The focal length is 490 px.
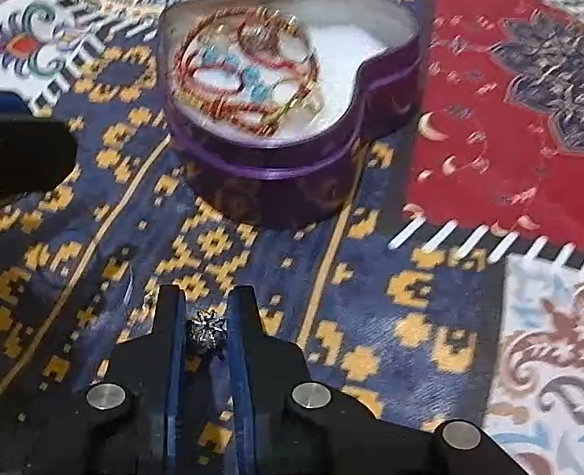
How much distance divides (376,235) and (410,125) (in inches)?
2.06

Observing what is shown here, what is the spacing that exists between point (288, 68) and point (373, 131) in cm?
3.7

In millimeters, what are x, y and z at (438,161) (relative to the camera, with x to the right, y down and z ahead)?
(51, -24, 160)

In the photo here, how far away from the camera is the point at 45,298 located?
13.4 cm

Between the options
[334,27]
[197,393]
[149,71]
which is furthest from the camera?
[149,71]

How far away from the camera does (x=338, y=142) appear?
131 mm

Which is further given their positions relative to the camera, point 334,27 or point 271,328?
point 334,27

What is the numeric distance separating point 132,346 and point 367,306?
2.52 inches

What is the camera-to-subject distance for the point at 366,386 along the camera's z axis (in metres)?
0.118

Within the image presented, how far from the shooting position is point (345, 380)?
120mm

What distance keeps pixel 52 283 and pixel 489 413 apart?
13.0cm

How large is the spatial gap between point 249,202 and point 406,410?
2.86 inches

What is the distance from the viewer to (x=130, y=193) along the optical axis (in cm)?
15.8

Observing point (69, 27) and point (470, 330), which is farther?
point (69, 27)

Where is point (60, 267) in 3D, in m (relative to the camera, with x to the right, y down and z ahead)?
(-0.072, 0.011, 0.140)

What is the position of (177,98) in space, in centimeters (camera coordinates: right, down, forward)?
(-3.5, -4.2, 14.2)

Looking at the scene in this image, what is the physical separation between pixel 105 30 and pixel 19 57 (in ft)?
0.150

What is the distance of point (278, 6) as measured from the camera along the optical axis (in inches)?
7.02

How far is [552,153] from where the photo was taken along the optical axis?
16.0 centimetres

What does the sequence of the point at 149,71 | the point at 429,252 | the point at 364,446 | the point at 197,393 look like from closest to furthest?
the point at 364,446, the point at 197,393, the point at 429,252, the point at 149,71

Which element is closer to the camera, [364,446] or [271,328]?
[364,446]

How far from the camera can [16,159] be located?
0.091 metres

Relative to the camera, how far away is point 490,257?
0.135m
